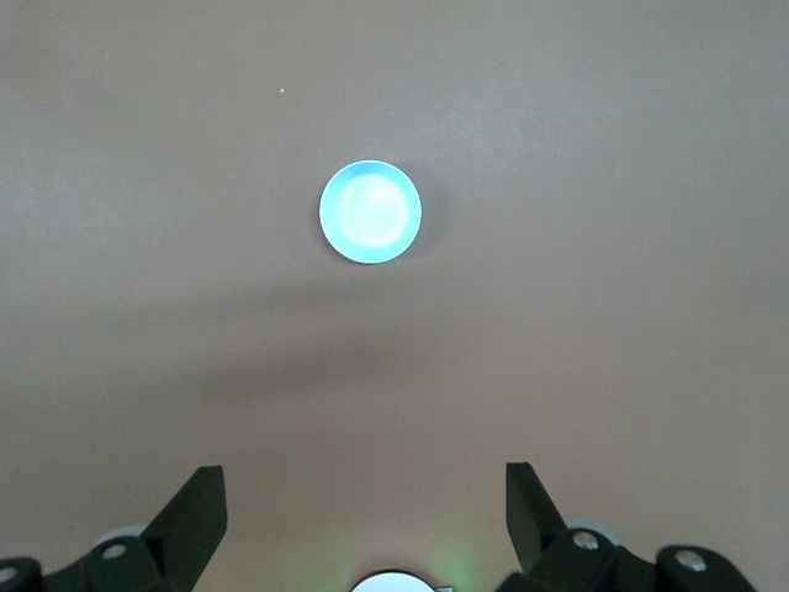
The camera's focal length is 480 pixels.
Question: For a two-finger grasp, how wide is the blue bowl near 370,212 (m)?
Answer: Around 0.126 m.

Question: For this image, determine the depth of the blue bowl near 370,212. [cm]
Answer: Around 60.0 cm.

